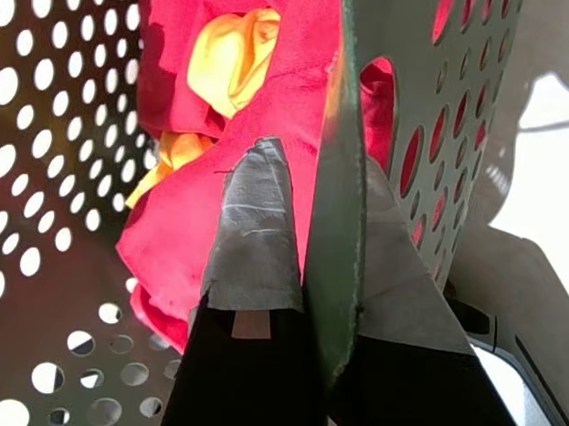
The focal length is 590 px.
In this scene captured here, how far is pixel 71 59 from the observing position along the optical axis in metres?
0.263

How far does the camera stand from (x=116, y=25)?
0.289m

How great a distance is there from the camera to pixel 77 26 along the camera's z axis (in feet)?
0.861

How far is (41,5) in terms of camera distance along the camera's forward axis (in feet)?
0.786

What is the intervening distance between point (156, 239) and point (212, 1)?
14.6cm

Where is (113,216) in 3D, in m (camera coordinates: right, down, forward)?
(-0.090, 0.001, 0.305)

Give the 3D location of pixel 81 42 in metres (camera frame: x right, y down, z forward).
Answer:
(-0.096, -0.081, 0.267)

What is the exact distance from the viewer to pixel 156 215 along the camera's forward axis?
23.8 cm

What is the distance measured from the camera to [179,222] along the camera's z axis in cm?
23.3

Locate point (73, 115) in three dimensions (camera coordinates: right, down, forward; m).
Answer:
(-0.100, -0.047, 0.271)

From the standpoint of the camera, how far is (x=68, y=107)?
0.878 ft

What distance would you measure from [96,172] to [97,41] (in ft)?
0.213

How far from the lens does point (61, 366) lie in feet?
0.904

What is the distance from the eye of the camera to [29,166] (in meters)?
0.250

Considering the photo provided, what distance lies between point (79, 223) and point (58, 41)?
0.086 m
